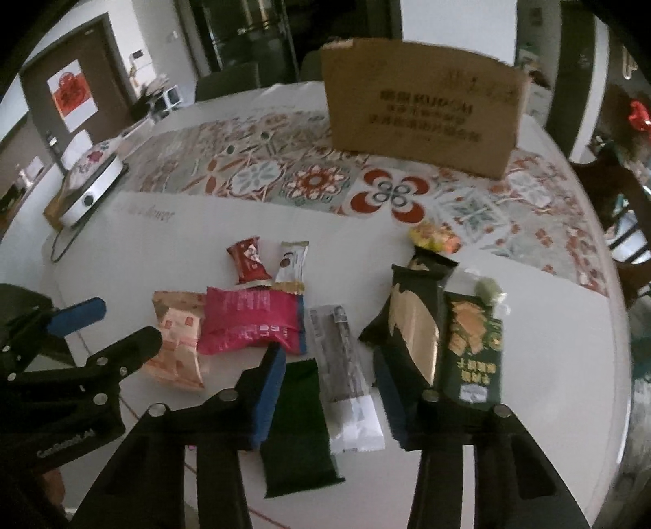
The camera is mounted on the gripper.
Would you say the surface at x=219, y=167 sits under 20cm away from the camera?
no
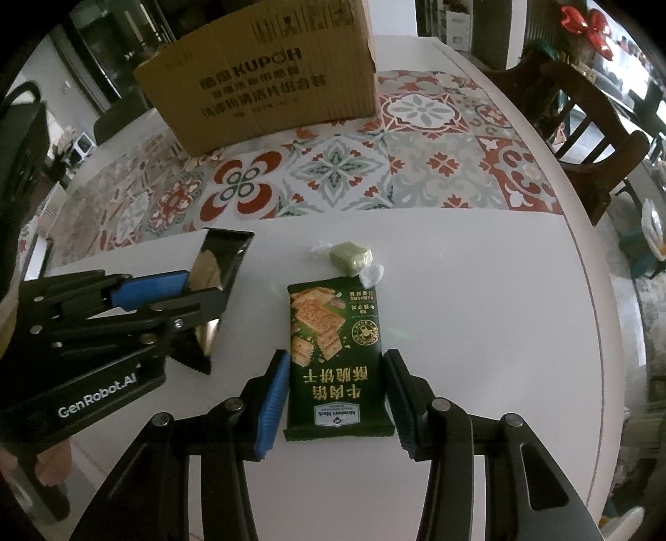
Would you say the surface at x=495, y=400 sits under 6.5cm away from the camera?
no
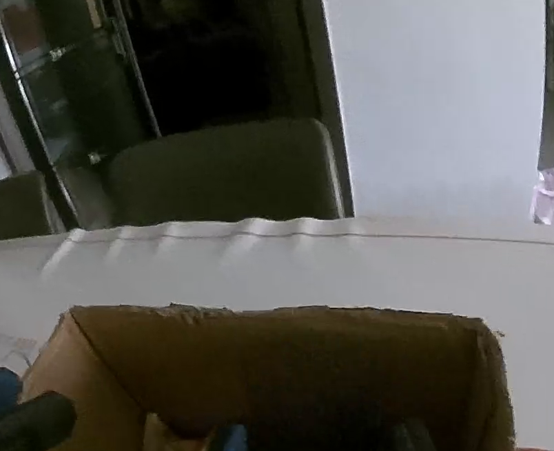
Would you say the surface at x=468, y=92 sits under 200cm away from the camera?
yes
